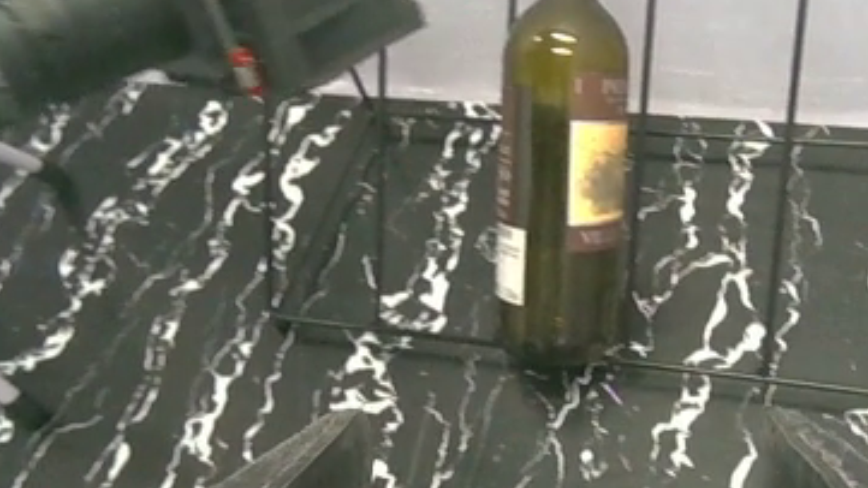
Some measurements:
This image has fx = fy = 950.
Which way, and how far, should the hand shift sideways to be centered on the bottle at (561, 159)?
I'd say 0.2 inches to the left.
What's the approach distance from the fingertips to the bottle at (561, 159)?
Close to 12.8 inches.
